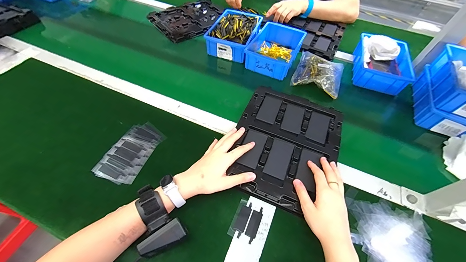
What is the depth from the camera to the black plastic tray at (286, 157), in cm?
44.3
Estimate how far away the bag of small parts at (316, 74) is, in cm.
59.4
